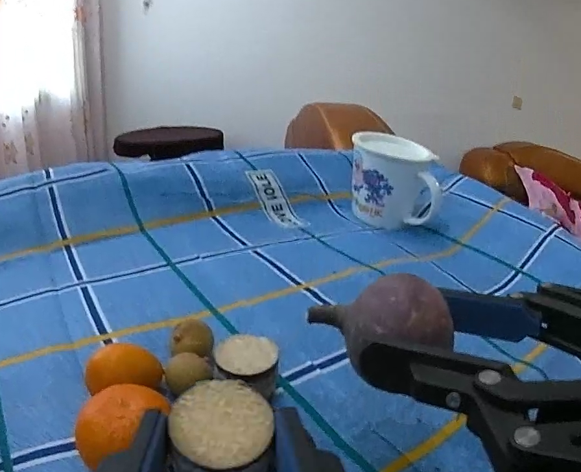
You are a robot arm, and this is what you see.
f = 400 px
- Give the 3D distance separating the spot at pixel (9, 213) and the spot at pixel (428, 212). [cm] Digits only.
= 44.4
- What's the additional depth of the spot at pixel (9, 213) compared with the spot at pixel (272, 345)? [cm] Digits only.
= 12.4
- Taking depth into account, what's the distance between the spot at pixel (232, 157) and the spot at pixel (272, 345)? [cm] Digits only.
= 32.0
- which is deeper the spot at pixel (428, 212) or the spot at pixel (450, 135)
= spot at pixel (450, 135)
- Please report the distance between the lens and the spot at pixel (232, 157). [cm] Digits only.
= 47.2
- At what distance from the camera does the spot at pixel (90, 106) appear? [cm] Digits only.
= 206.0
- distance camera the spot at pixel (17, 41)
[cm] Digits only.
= 130.4
